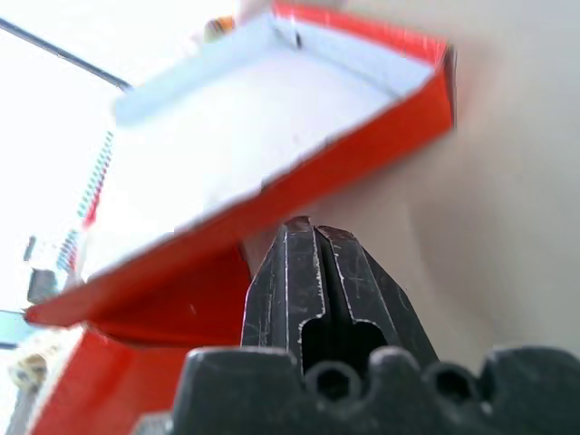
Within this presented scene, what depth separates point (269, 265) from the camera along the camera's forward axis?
7.4cm

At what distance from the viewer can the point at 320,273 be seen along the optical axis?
67 mm

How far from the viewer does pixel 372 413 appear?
4.7cm

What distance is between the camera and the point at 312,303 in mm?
61

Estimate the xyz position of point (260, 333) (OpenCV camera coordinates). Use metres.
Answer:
(-0.004, 0.020, 0.061)

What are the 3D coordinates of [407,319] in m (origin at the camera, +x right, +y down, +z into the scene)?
(0.021, 0.018, 0.062)

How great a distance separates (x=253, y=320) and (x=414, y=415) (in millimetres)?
29

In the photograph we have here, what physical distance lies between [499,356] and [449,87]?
0.270ft

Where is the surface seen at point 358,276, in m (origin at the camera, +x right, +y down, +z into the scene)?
(0.014, 0.012, 0.068)

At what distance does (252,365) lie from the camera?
2.03 inches

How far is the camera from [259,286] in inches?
2.74

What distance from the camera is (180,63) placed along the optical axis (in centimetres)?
29.2

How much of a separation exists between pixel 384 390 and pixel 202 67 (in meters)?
0.290

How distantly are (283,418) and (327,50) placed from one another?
200 mm

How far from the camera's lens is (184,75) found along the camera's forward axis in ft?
0.962

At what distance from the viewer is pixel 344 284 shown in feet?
0.217
